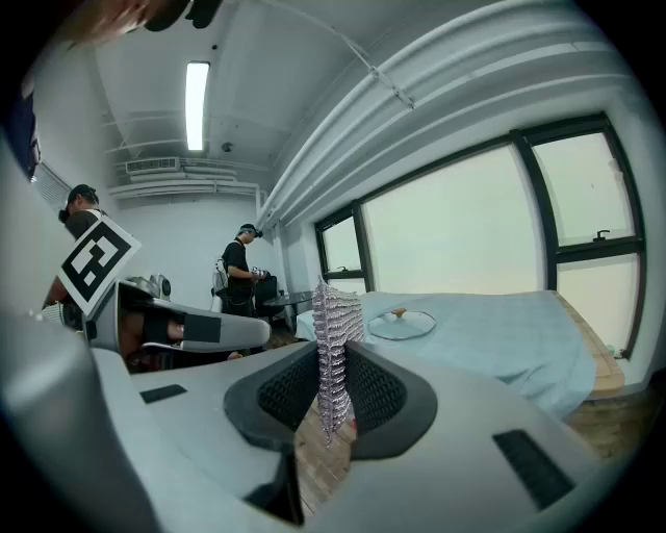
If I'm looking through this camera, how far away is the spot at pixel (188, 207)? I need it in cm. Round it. The depth is 222 cm.
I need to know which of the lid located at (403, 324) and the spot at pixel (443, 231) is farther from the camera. The spot at pixel (443, 231) sits farther back.
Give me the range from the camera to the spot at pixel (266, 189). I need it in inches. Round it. Somewhere near 115 in.
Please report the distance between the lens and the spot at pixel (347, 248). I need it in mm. 2220 mm from the camera.
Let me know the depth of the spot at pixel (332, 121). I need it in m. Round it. 0.87 m from the camera.
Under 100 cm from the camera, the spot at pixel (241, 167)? No
